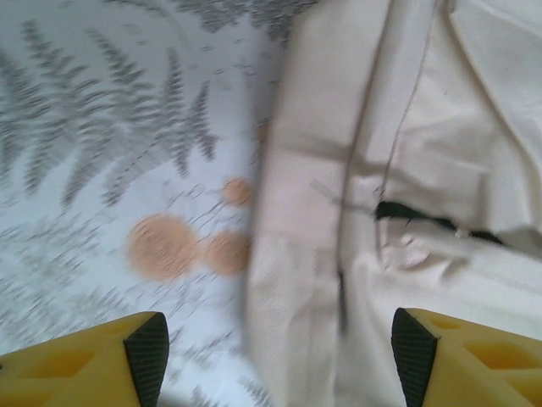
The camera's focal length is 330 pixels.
Prompt: Give me the range from the camera to the spot at (467, 136). Round it.
Response: 8 inches

Prompt: Give me the range from the camera to the spot at (229, 300). Round it.
Response: 8 inches

Prompt: Can you estimate how far the spot at (330, 198) is from the spot at (467, 136)? Round it.
Response: 4 inches

Prompt: Could you estimate how far the spot at (45, 48) is from the camera? Round it.
Response: 7 inches

